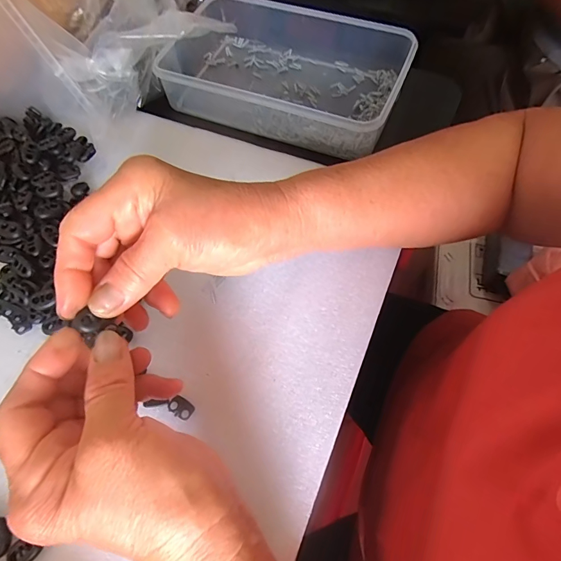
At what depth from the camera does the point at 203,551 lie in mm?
170

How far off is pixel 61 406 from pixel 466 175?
295 millimetres

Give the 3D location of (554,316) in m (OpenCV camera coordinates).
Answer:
(0.159, 0.021, 0.222)

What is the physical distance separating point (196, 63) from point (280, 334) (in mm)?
349

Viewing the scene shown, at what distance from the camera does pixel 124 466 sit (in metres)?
0.165

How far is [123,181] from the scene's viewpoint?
0.199 metres

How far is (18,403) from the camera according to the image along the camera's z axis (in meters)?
0.184

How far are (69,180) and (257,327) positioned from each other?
0.745 feet

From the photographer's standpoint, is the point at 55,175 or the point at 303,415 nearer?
the point at 303,415

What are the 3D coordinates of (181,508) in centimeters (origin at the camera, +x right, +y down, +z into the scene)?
(-4.3, 10.0, 16.9)

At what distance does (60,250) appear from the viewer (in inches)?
8.05

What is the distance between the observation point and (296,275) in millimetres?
313

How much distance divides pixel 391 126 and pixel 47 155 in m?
0.399

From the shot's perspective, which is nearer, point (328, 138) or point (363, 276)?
point (363, 276)

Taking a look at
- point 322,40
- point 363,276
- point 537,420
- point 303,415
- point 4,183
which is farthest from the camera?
point 322,40

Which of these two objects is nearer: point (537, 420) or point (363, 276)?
point (537, 420)

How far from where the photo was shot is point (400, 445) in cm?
32.1

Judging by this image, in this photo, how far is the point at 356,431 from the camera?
513 millimetres

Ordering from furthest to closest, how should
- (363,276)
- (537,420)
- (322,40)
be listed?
(322,40) → (363,276) → (537,420)

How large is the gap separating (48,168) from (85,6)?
20.4 cm

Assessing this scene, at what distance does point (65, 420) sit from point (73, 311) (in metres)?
0.057

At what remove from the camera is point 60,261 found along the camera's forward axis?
0.666 feet

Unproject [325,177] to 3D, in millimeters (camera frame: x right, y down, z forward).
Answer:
(28, -65, 242)
